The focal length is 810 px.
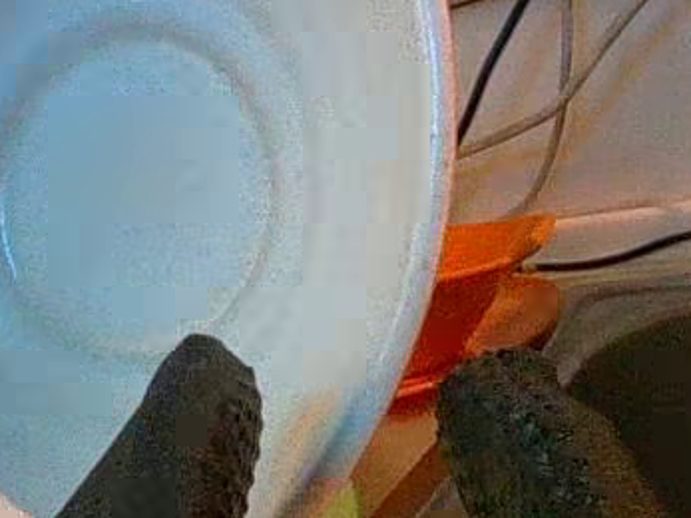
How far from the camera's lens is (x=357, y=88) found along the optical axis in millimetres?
126

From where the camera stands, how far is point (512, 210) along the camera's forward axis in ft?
1.883

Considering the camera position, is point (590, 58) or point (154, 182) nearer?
point (154, 182)

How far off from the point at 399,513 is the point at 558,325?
0.212m

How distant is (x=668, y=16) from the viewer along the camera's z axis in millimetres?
499

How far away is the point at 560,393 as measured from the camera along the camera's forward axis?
90 millimetres

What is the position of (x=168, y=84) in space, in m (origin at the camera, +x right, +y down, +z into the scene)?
(-0.036, -0.035, 0.162)

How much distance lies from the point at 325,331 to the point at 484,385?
1.66 inches

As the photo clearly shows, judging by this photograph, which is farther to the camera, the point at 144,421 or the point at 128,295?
the point at 128,295

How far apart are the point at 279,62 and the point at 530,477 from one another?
0.302ft

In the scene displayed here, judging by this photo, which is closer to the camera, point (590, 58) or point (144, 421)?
point (144, 421)

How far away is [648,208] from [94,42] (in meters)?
0.450

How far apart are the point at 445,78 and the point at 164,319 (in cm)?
8.8

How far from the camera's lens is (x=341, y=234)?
0.436 feet

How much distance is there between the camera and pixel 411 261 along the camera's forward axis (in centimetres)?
10.0

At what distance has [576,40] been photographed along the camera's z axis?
0.521 m

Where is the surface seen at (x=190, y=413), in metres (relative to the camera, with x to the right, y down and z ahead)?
(-0.016, 0.016, 0.080)

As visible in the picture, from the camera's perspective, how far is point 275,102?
14.8 centimetres

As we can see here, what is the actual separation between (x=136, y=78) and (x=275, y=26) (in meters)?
0.039

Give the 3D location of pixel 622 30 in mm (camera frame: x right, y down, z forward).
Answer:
(170, -140, 508)

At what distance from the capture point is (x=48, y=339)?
0.174 meters

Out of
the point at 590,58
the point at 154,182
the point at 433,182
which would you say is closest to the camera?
the point at 433,182

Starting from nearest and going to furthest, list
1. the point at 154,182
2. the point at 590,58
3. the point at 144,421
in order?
the point at 144,421, the point at 154,182, the point at 590,58
